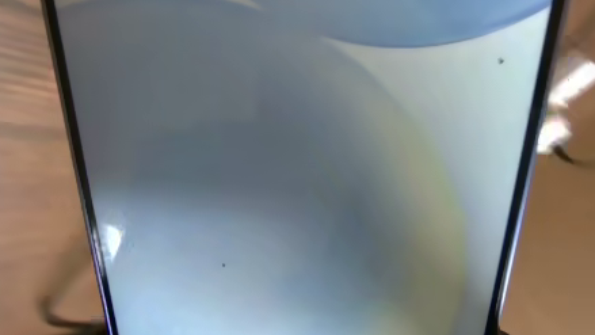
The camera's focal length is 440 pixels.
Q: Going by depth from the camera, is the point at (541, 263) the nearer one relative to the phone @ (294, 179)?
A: no
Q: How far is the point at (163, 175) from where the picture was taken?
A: 3 inches
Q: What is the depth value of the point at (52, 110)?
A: 8 inches
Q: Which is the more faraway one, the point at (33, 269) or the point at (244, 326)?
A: the point at (33, 269)
